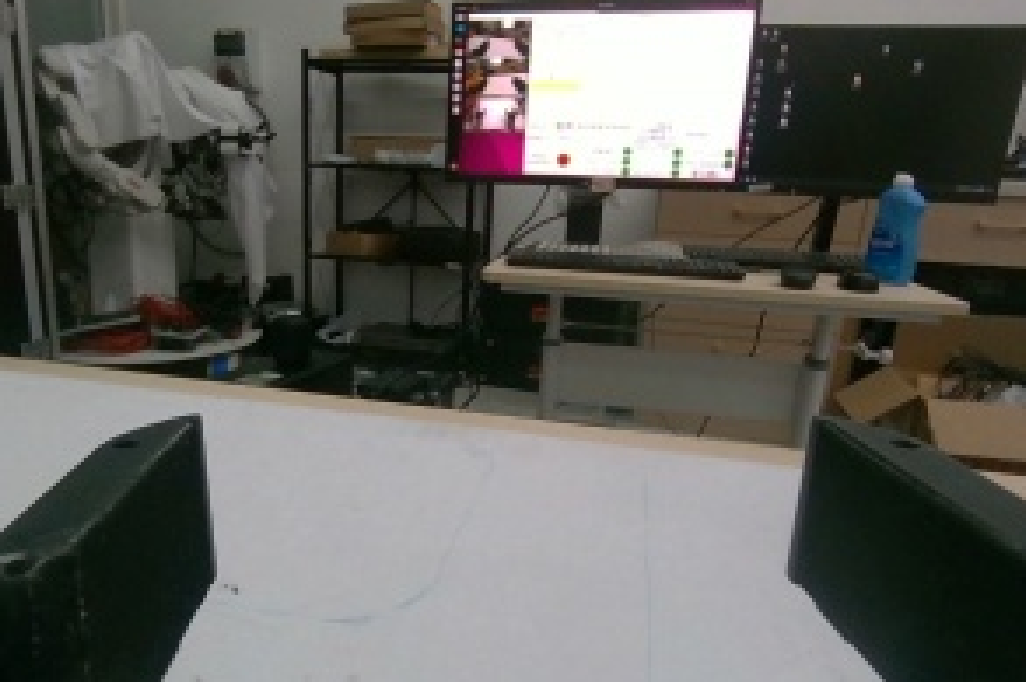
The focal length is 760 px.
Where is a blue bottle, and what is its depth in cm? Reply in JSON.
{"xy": [901, 204], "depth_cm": 132.0}
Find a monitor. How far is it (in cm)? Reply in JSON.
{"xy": [597, 82], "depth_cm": 151.4}
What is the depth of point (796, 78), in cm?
147.1
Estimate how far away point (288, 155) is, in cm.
330.8
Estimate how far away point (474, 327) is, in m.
2.794
